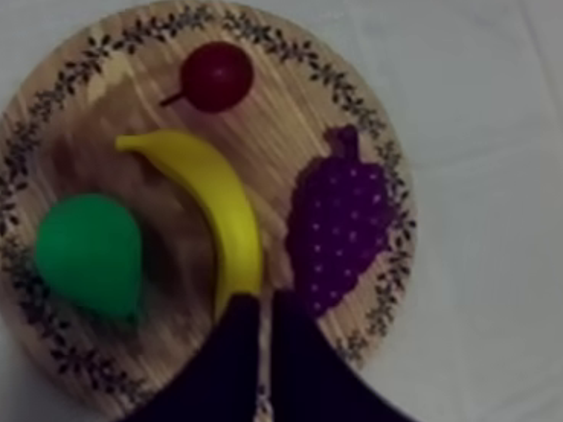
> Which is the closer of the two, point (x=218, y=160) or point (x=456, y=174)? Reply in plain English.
Between point (x=218, y=160) and point (x=456, y=174), the lens is nearest to point (x=218, y=160).
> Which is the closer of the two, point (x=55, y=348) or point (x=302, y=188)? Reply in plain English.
Between point (x=55, y=348) and point (x=302, y=188), the lens is nearest to point (x=55, y=348).
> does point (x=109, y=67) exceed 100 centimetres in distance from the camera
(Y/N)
N
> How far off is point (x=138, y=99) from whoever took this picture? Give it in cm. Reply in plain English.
Along the camera's viewing axis, point (x=138, y=99) is 39.0 centimetres out.
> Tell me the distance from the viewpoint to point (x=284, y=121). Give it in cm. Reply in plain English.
Point (x=284, y=121) is at a depth of 42.5 centimetres.
